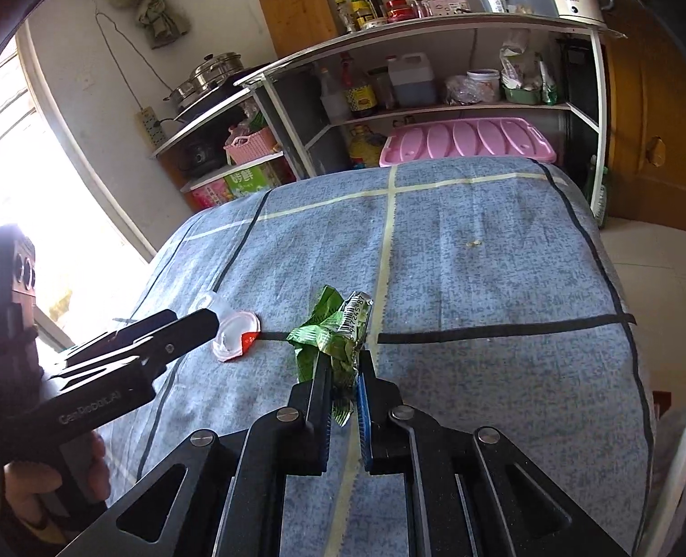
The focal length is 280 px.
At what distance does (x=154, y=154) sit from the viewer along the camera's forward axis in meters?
0.997

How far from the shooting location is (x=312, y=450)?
66mm

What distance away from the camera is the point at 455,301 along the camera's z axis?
6.18 inches

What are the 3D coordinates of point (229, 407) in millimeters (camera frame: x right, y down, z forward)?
(-76, 85, 160)

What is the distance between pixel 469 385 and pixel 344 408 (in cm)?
6.3

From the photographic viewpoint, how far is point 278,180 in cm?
113.6

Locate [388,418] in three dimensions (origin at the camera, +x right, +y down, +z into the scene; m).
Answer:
(0.014, 0.041, 0.075)

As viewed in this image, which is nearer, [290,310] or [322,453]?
[322,453]

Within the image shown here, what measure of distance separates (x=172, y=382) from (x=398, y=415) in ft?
0.676

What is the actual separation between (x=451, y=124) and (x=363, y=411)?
1.050 metres

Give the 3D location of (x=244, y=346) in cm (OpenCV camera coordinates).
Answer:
(-7.2, 4.9, 19.1)

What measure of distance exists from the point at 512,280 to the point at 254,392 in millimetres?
179

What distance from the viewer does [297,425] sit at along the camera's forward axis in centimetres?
7.3

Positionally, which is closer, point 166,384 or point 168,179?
point 166,384

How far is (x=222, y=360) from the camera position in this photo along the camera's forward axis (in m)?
0.191

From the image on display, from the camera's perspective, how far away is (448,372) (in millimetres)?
129

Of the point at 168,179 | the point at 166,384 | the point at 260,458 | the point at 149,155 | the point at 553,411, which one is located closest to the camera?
the point at 260,458

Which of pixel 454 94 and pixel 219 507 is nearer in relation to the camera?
pixel 219 507

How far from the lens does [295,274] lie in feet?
0.753

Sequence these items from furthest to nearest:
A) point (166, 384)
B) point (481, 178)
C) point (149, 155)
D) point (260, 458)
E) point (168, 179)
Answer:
point (168, 179), point (149, 155), point (481, 178), point (166, 384), point (260, 458)

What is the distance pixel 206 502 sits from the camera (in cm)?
4.5

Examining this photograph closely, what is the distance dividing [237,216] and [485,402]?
0.348 meters

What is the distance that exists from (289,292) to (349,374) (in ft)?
0.382
